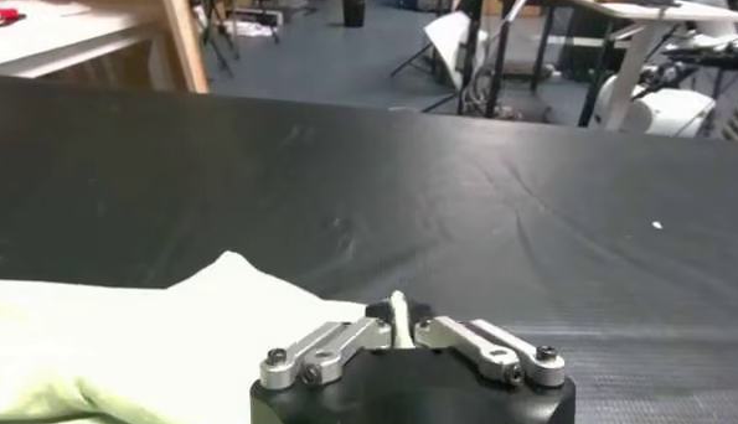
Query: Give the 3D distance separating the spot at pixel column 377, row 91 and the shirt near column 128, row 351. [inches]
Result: 114.6 in.
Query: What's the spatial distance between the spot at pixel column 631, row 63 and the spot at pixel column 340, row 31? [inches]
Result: 148.4 in.
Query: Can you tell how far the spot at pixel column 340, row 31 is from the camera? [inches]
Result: 178.6 in.
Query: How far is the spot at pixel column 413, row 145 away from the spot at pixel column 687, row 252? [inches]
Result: 9.3 in.
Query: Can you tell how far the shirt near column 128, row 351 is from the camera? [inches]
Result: 7.9 in.
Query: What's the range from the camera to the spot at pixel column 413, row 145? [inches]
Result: 15.9 in.
